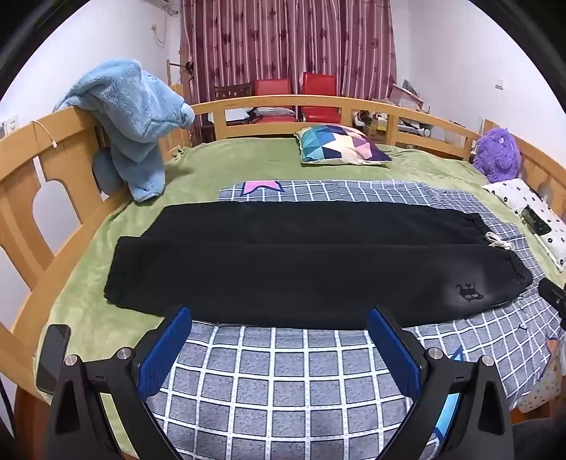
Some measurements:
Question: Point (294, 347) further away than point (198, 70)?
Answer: No.

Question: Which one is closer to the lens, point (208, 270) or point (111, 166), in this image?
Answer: Point (208, 270).

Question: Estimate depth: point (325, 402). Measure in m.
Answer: 0.201m.

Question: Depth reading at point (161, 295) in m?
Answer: 0.315m.

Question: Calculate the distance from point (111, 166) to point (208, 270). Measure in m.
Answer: 0.565m.

